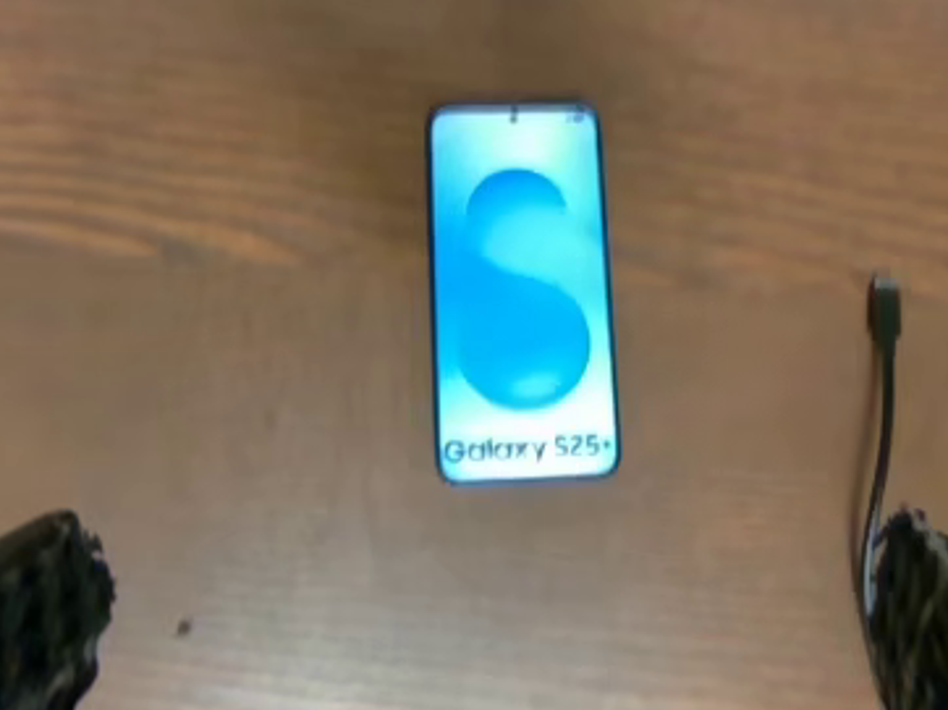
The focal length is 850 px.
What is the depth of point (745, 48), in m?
0.395
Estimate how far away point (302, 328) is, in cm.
35.2
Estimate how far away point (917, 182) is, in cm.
39.0
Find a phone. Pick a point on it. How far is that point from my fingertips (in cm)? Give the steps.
Where the fingertips would meet: pixel (491, 569), depth ≈ 9.5 cm
Phone: pixel (519, 216), depth ≈ 36.1 cm
Ahead = object depth - fingertip depth = 36.1 - 9.5 = 26.6 cm
Right of the fingertips ≈ 0.9 cm
Down from the fingertips ≈ -5.6 cm
Straight-line distance = sqrt(ahead^2 + right^2 + down^2) = sqrt(26.6^2 + 0.9^2 + (-5.6)^2) = 27.2 cm
